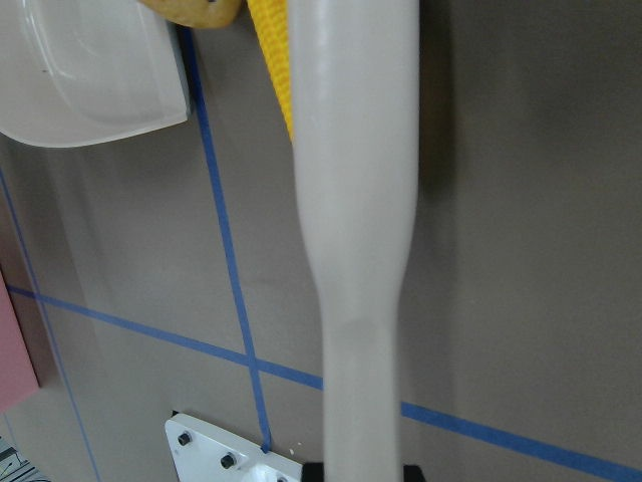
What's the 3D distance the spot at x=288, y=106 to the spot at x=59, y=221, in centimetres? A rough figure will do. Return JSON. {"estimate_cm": 42}
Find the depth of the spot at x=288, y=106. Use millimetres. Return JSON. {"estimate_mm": 179}
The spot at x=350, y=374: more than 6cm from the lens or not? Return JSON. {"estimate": true}
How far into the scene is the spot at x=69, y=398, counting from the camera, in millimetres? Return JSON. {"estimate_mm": 646}
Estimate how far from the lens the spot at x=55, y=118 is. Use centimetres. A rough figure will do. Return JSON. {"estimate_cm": 36}
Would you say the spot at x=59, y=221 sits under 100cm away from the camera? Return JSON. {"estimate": true}
